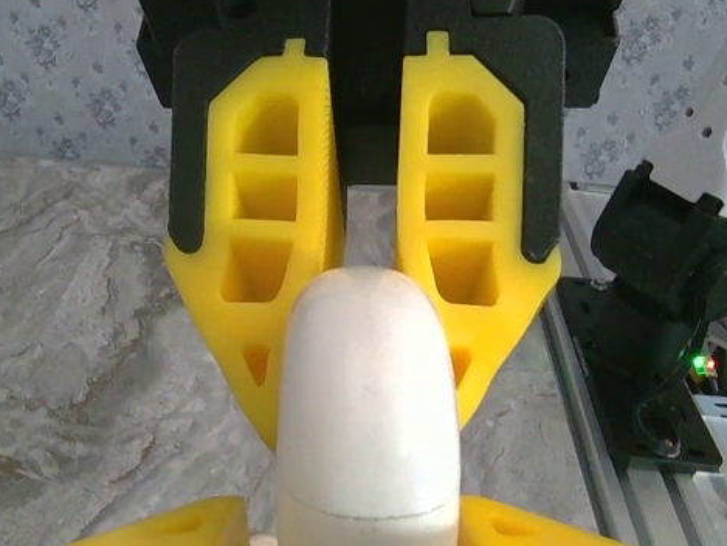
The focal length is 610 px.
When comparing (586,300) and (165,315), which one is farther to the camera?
(586,300)

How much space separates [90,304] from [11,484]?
0.166 metres

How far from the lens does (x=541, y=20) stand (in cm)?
10.0

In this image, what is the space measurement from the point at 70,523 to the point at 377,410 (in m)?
0.320

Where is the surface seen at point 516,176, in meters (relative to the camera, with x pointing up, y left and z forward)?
(0.015, -0.024, 0.097)

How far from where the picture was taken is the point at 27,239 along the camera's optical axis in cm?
53.0

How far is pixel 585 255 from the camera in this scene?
598 mm

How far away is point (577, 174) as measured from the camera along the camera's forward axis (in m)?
0.729

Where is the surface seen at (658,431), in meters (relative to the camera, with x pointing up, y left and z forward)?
(-0.104, -0.193, 0.401)

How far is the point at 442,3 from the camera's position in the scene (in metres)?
0.101

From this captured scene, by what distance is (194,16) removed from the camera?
117mm

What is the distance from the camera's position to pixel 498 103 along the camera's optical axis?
0.322 ft

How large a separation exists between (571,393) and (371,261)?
20.7 cm

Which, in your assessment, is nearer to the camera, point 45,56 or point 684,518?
point 684,518

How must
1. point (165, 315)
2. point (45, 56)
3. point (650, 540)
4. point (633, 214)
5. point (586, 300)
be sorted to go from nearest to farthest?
point (650, 540) → point (633, 214) → point (165, 315) → point (586, 300) → point (45, 56)

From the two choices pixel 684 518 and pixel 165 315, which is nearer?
pixel 684 518

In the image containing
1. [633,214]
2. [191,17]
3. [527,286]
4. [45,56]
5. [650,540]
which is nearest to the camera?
[527,286]

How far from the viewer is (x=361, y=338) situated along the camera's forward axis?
72 mm

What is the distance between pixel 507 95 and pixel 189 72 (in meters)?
0.052

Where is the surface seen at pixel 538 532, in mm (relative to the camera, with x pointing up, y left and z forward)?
(-32, -22, 75)

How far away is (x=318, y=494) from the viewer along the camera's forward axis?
65 millimetres
